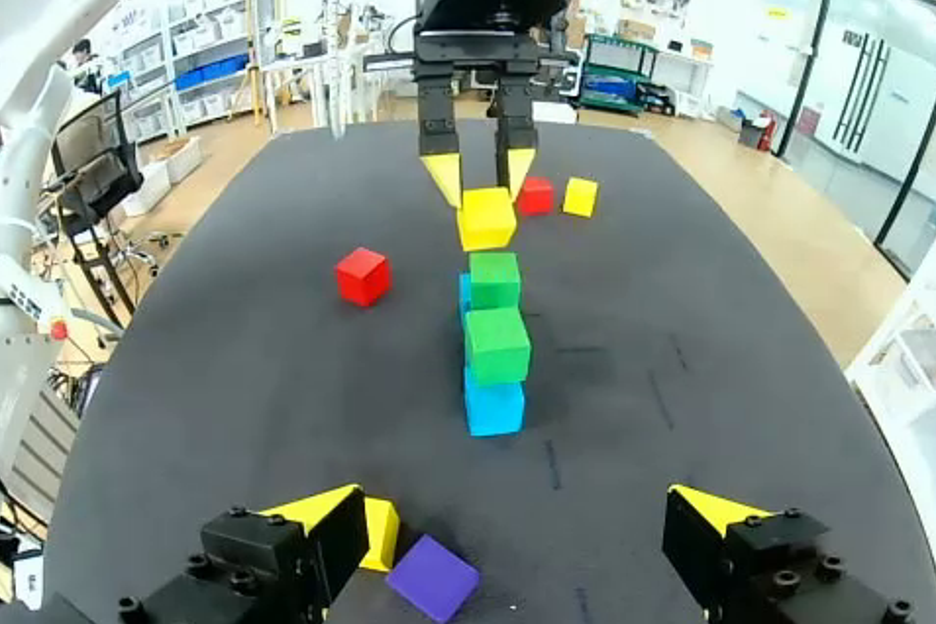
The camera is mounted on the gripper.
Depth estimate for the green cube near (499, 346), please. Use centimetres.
approx. 21.1cm
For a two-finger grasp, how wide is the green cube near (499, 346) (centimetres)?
approx. 3.2cm
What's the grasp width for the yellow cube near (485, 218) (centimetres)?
approx. 3.6cm
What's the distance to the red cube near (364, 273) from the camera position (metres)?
approx. 0.283m
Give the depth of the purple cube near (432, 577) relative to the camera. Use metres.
approx. 0.154m
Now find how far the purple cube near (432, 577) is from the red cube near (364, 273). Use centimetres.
approx. 21.5cm
